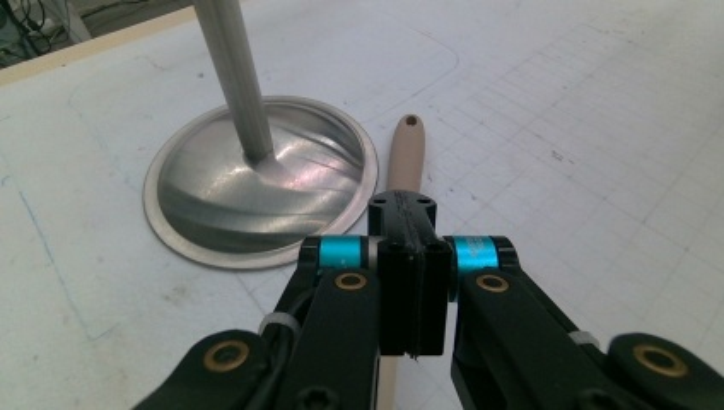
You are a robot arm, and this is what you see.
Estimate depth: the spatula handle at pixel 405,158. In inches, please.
9.1 inches
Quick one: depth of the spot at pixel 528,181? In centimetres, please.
23.7 centimetres
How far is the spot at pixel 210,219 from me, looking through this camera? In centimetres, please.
21.2 centimetres
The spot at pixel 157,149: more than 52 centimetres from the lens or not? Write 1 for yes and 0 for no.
0
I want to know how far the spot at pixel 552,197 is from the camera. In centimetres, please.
23.0 centimetres
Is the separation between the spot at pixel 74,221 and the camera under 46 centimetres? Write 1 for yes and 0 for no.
1
